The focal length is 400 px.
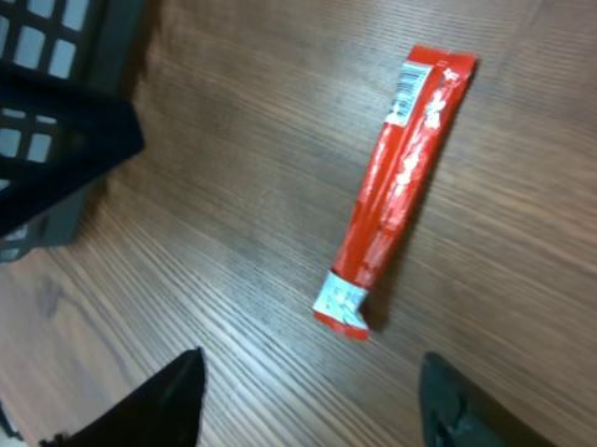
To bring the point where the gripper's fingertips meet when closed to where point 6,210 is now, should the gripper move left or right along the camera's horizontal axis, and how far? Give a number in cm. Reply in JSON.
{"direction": "left", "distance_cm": 6.8}

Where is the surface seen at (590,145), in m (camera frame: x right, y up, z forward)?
(0.122, 0.032, 0.163)

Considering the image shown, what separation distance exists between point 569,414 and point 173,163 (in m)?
0.28

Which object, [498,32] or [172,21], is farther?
[172,21]

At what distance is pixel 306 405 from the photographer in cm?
23.8

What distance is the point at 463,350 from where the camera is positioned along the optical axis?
19.0 cm

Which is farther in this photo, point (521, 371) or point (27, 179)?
point (521, 371)

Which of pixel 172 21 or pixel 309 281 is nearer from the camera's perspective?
pixel 309 281

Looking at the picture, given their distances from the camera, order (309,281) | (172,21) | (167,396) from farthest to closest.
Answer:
1. (172,21)
2. (309,281)
3. (167,396)

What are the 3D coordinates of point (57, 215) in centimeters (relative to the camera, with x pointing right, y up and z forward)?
(-21.1, 0.7, 36.0)

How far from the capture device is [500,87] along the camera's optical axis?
0.18m

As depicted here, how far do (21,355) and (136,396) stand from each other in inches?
18.71

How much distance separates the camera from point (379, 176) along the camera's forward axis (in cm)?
20.4

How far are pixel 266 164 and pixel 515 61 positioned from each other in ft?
0.48

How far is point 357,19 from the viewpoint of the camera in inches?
8.83

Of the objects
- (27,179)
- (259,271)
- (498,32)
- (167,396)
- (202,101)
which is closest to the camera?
(167,396)

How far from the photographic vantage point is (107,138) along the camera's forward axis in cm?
11.0

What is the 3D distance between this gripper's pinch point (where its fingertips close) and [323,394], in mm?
152

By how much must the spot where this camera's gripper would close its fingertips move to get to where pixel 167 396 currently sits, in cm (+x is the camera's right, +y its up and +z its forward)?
(-2.6, 0.4, -2.3)

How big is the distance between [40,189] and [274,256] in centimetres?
16.6

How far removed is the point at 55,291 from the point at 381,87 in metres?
0.37

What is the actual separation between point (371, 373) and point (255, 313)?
0.275 ft

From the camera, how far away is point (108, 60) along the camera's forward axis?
330 mm

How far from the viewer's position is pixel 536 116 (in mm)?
174

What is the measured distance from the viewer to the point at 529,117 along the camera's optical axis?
0.18m

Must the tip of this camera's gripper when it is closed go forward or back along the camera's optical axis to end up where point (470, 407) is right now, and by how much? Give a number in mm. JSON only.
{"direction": "back", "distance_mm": 30}

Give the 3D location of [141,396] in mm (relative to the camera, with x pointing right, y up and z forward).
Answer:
(-27, -30, 70)
